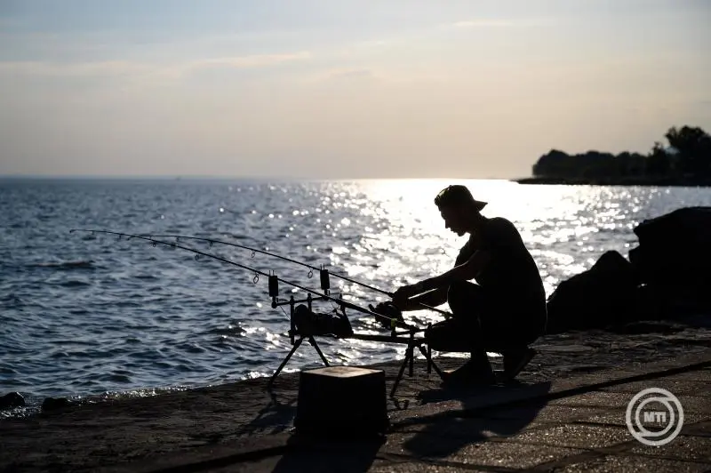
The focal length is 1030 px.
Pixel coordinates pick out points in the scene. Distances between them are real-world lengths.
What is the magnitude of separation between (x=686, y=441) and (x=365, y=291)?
54.1 ft

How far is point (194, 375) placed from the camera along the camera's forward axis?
37.3 ft

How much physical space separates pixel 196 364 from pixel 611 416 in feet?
24.4

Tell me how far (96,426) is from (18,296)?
14.2m

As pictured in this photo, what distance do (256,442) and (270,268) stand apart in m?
20.5

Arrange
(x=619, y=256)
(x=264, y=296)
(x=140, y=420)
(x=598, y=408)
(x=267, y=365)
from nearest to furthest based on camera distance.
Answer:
(x=598, y=408) < (x=140, y=420) < (x=267, y=365) < (x=619, y=256) < (x=264, y=296)

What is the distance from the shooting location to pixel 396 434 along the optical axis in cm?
511

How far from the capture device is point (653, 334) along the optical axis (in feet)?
34.4

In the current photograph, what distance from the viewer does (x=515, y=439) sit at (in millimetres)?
4930

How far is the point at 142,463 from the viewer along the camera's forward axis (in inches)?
177

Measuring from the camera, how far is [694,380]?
6637mm

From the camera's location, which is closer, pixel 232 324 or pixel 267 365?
pixel 267 365

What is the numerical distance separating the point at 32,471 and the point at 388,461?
5.71 feet

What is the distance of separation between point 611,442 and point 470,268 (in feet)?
6.87

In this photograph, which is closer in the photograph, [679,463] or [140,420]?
[679,463]

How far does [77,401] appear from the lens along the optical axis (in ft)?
29.1

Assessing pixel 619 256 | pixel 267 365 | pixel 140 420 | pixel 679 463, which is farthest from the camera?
pixel 619 256

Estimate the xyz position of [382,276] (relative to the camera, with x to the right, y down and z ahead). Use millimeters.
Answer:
(702, 1024, 26562)

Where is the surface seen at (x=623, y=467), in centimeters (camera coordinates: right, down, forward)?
(115, 99, 441)

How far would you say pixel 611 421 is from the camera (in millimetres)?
5312

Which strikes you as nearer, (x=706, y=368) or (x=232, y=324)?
(x=706, y=368)

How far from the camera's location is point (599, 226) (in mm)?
56938

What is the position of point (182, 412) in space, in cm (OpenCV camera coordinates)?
(-118, 120, 703)
